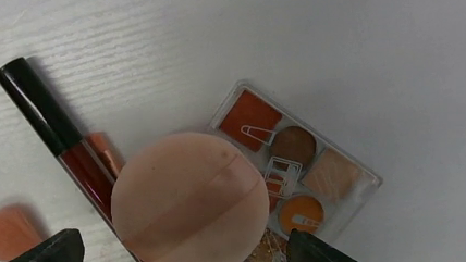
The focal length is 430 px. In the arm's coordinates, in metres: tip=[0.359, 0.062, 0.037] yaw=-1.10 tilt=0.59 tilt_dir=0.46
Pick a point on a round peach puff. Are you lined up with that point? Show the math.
Round peach puff: at (188, 204)
Going straight down, the gripper lands at: (182, 227)
Error right in the picture ≈ 0.003 m
Error up in the picture ≈ 0.008 m
Picture right, in the arm's axes = (cos(yaw), sin(yaw)) = (cos(-1.10), sin(-1.10)) = (0.454, -0.891)
Picture up, in the arm's axes = (-sin(yaw), cos(yaw)) = (0.891, 0.454)
Move = error right × picture right + error up × picture up = 0.003 × (0.454, -0.891) + 0.008 × (0.891, 0.454) = (0.008, 0.001) m
Goal = tip + move = (0.359, 0.062) + (0.008, 0.001) = (0.367, 0.063) m
Distance to move = √(0.008² + 0.001²) = 0.008 m
Lined up (within 0.02 m)? 0.008 < 0.02, so yes
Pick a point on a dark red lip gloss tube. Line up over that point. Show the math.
Dark red lip gloss tube: at (57, 133)
Going straight down, the gripper lands at: (182, 227)
Error right in the picture ≈ -0.048 m
Error up in the picture ≈ 0.034 m
Picture right, in the arm's axes = (cos(yaw), sin(yaw)) = (cos(-1.10), sin(-1.10)) = (0.454, -0.891)
Picture up, in the arm's axes = (-sin(yaw), cos(yaw)) = (0.891, 0.454)
Move = error right × picture right + error up × picture up = -0.048 × (0.454, -0.891) + 0.034 × (0.891, 0.454) = (0.009, 0.058) m
Goal = tip + move = (0.359, 0.062) + (0.009, 0.058) = (0.368, 0.120) m
Distance to move = √(0.009² + 0.058²) = 0.059 m
Lined up before moving (within 0.02 m)? 0.059 ≥ 0.02, so no
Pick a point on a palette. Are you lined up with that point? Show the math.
Palette: at (321, 183)
Going straight down, the gripper lands at: (182, 227)
Error right in the picture ≈ 0.056 m
Error up in the picture ≈ 0.012 m
Picture right, in the arm's axes = (cos(yaw), sin(yaw)) = (cos(-1.10), sin(-1.10)) = (0.454, -0.891)
Picture up, in the arm's axes = (-sin(yaw), cos(yaw)) = (0.891, 0.454)
Move = error right × picture right + error up × picture up = 0.056 × (0.454, -0.891) + 0.012 × (0.891, 0.454) = (0.036, -0.044) m
Goal = tip + move = (0.359, 0.062) + (0.036, -0.044) = (0.395, 0.018) m
Distance to move = √(0.036² + (-0.044)²) = 0.057 m
Lined up (within 0.02 m)? 0.057 ≥ 0.02, so no
